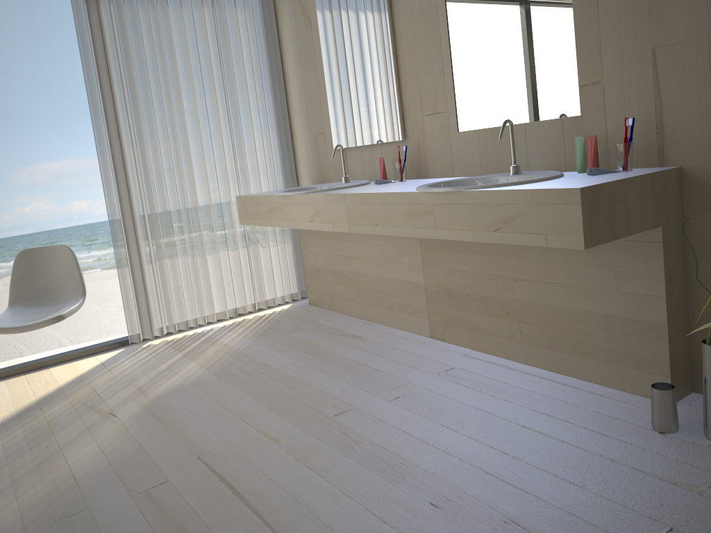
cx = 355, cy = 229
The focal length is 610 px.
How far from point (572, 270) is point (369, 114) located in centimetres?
149

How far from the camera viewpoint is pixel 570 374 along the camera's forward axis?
7.72 feet

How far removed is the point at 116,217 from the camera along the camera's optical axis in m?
3.40

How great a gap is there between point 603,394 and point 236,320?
7.61 ft

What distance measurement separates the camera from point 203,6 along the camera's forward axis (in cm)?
368

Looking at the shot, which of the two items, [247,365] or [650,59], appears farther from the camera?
[247,365]

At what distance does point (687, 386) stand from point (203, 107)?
2.85 m

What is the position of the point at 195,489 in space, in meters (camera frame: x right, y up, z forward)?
(-0.48, -0.79, 1.86)

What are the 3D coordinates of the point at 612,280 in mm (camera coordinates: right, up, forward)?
(892, -175, 2130)

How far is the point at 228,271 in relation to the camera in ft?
12.4

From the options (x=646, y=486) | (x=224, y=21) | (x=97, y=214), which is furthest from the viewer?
(x=97, y=214)

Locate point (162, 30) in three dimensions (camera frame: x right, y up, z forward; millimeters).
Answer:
(-1115, 1147, 3545)

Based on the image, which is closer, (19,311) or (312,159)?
(19,311)

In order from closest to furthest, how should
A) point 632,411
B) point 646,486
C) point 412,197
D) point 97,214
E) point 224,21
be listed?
1. point 646,486
2. point 632,411
3. point 412,197
4. point 224,21
5. point 97,214

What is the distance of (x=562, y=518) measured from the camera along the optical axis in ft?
4.96

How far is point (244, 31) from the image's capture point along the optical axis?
379 cm

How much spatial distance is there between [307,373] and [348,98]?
1.56 meters

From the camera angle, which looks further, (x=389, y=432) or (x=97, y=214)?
(x=97, y=214)

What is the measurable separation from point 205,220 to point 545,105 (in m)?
2.15

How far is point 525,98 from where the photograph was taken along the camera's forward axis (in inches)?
97.6

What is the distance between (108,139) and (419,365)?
2.10 m

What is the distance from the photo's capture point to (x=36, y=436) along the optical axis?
2.41m

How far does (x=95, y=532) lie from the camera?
169cm
